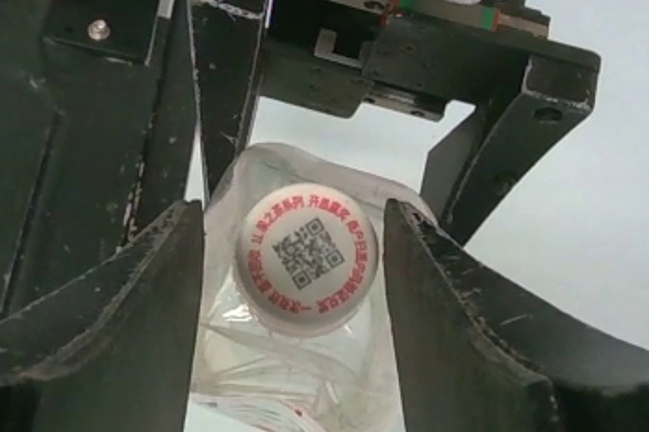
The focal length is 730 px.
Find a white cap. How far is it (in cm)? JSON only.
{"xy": [308, 249], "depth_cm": 15.1}
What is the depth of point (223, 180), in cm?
23.1
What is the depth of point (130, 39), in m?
0.51
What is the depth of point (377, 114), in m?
0.54
